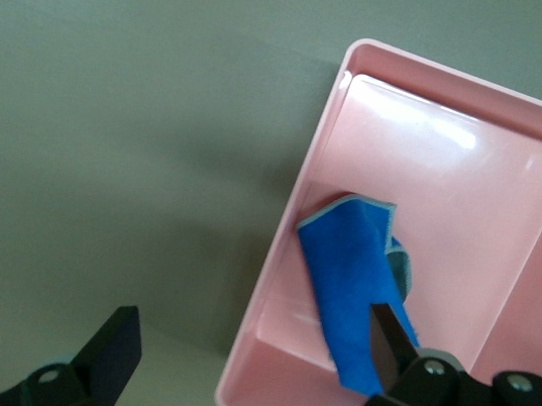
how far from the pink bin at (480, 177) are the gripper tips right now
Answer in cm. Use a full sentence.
The pink bin at (480, 177) is located 29.1 centimeters from the end effector's fingertips.
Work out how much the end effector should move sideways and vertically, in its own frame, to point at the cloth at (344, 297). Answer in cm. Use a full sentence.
Aligning the claw with the cloth at (344, 297) in gripper coordinates takes 7.0 centimeters right and 8.2 centimeters down.
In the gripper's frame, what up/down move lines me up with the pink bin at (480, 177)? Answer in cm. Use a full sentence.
The TCP, moving up or down in the gripper frame to center on the pink bin at (480, 177), needs to go 2.6 centimeters up.
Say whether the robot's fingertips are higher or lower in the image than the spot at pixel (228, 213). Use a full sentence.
The robot's fingertips are lower in the image.
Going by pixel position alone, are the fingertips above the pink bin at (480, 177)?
No.
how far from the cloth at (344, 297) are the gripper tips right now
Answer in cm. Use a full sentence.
The cloth at (344, 297) is located 21.5 centimeters from the end effector's fingertips.
